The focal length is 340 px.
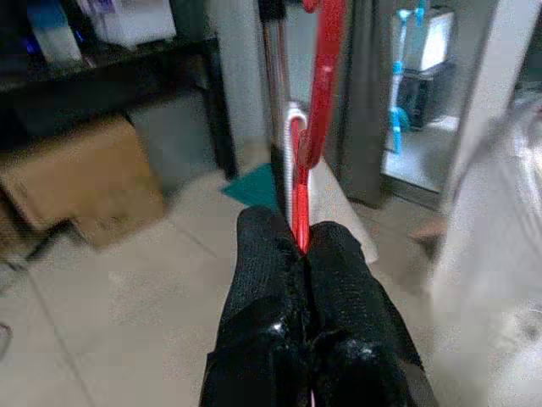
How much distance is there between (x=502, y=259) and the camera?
0.30 m

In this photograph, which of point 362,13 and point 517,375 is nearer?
point 517,375

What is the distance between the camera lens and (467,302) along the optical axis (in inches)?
14.07

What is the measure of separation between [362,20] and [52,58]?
3.252 feet

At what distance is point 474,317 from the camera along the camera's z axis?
0.34 m

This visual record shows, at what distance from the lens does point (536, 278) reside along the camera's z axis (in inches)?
10.02

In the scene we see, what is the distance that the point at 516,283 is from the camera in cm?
27.8

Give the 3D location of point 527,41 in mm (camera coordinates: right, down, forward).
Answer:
(496, -306, 662)

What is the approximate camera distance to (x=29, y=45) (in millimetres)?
1067

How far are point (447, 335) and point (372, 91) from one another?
0.92 meters

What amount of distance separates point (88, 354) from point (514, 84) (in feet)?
4.21

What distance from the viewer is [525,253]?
26.7 cm

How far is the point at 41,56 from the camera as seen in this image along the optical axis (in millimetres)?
1089

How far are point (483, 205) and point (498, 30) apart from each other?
55.4 cm

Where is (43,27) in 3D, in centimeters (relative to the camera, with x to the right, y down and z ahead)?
(-70.5, -52.7, 103.8)

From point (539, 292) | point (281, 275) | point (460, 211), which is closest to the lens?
point (281, 275)

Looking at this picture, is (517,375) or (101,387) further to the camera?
(101,387)

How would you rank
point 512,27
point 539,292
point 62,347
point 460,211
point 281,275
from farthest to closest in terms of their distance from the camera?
point 62,347
point 512,27
point 460,211
point 539,292
point 281,275

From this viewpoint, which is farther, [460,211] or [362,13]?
[362,13]

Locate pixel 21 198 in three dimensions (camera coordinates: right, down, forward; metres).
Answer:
(-0.819, -0.001, 1.099)

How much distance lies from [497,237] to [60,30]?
1297 millimetres

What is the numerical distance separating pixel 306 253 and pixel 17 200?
1310 millimetres

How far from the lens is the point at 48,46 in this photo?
106.7 centimetres
